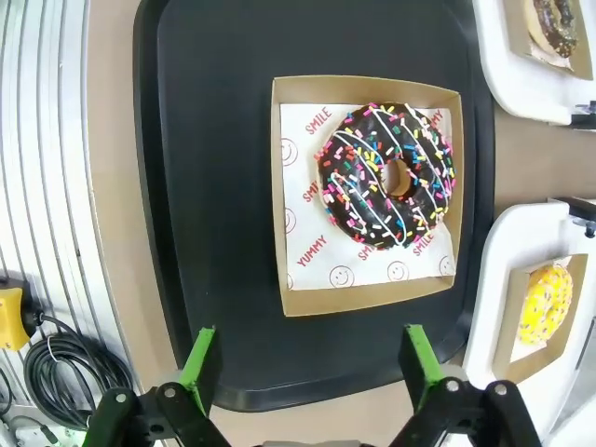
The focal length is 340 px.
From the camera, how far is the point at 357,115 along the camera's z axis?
191 millimetres

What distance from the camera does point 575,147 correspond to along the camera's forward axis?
0.28 metres

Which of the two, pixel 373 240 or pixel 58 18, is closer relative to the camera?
pixel 373 240

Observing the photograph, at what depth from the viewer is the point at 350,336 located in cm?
25.8

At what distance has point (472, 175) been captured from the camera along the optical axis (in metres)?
0.25

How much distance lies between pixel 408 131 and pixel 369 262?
0.10 metres

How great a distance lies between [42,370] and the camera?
1.090ft

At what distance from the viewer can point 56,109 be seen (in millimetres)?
276

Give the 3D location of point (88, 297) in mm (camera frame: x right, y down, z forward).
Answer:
(-247, 78, 335)

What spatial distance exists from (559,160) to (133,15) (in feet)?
1.34

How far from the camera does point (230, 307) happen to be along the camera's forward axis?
0.23 meters

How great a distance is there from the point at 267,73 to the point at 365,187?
9.9 cm

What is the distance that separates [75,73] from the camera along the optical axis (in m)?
0.26

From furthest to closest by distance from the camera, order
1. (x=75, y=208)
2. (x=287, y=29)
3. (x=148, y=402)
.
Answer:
(x=75, y=208)
(x=287, y=29)
(x=148, y=402)

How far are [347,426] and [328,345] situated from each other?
0.10m

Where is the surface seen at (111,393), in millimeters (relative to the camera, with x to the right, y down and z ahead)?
(-57, 50, 83)

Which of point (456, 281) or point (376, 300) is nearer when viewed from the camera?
point (376, 300)
